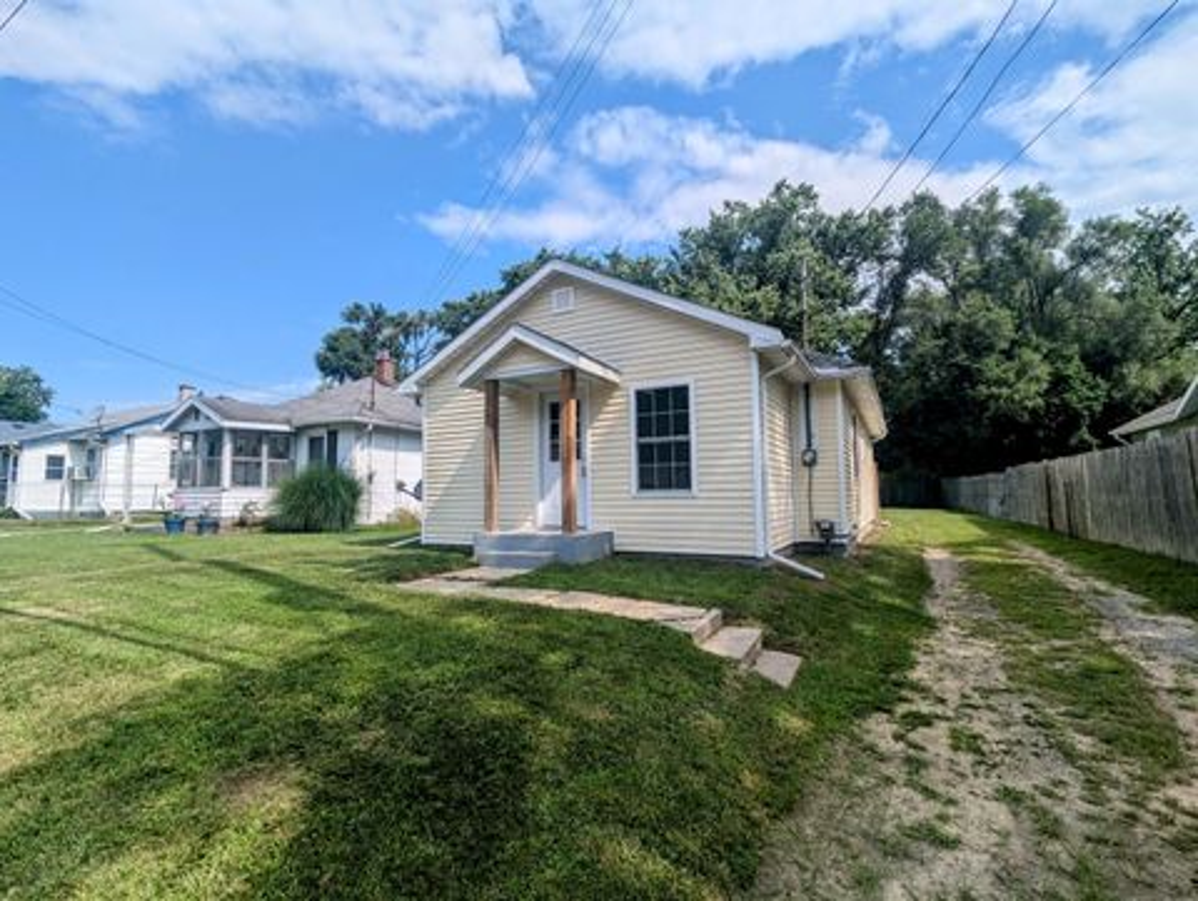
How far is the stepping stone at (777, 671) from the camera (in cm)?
458.2
